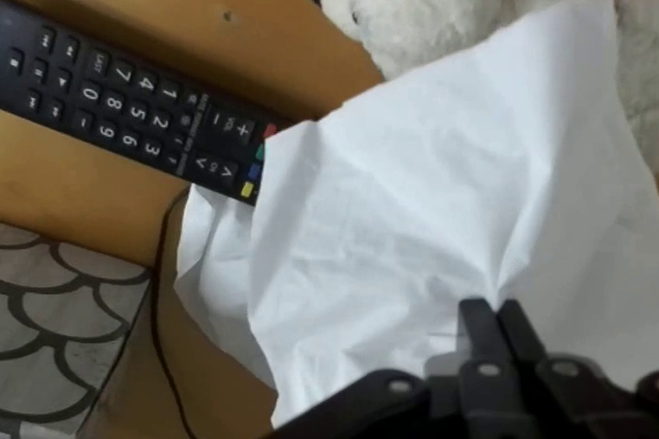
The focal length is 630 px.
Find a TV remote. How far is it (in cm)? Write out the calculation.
Position in the image: (34, 67)
Edge pixels: (90, 142), (128, 52)
Size in pixels = √((128 − 90)² + (142 − 52)²) = 98 px
Actual size ≈ 4.6 cm
Distance = focal length × actual size / size in pixels = 630 × 4.6 / 98 = 29.6 cm
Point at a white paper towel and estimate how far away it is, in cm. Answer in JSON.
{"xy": [460, 190], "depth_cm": 15.4}
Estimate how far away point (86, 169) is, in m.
0.33
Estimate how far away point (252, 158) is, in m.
0.31
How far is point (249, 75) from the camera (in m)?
0.31
